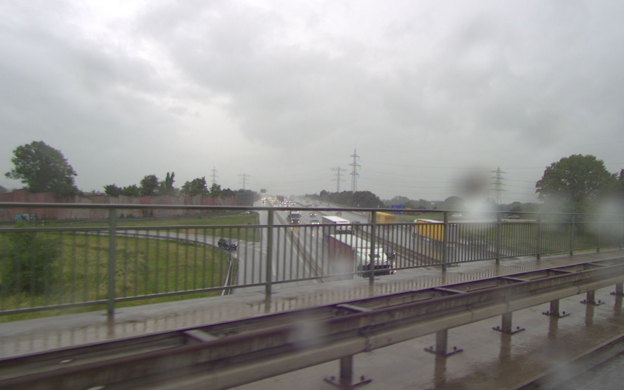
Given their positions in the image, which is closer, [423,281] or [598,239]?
[423,281]

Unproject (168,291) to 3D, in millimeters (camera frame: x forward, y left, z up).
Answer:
(38590, 11991, -7827)

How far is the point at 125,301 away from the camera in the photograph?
3348 cm

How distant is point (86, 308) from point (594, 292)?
2994 cm

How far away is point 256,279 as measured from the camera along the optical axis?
7053 millimetres

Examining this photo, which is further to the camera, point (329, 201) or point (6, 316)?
point (6, 316)

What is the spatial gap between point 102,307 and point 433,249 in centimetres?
2808

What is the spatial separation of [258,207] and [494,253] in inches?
276

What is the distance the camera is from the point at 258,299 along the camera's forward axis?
3591 centimetres

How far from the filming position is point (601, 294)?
25.0ft

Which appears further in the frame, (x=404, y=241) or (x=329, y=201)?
(x=404, y=241)

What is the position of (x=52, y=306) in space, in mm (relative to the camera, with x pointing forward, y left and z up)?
(28694, 16012, -6659)

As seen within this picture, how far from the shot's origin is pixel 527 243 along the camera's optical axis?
12.5 metres

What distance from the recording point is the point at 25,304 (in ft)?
93.3

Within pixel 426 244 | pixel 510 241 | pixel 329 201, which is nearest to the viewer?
pixel 329 201

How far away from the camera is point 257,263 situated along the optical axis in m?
7.06

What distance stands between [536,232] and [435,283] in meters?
6.30

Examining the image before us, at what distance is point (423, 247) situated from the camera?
31.4 feet

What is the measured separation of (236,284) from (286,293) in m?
6.65

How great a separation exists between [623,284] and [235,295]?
3243cm

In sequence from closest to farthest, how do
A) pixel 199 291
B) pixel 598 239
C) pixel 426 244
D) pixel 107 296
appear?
1. pixel 426 244
2. pixel 598 239
3. pixel 107 296
4. pixel 199 291

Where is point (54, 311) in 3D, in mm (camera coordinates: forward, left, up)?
(27476, 15246, -6656)

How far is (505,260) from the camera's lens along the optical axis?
11.7 metres
